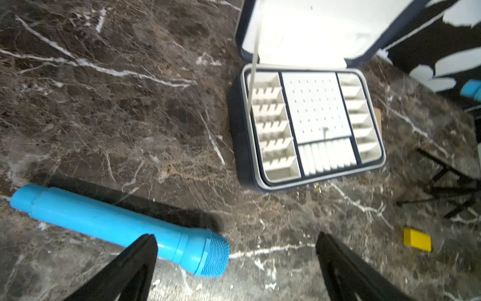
For the fingers to point straight at the blue microphone at [194, 248], how much horizontal and vertical travel is needed in centimeters?
Answer:
left by 4.8 cm, down by 9.6 cm
fingertips to the box at [304, 131], forward component along the tool axis only in centimeters?
Answer:
about 15.9 cm
How far should the end effector advance along its axis to be level with the blue microphone at [194, 248] in centimeters?
Answer:
about 6.0 cm
Left/right offset of the box at [304, 131] with respect to the end effector in centimeters?
Answer:
right by 9.7 cm
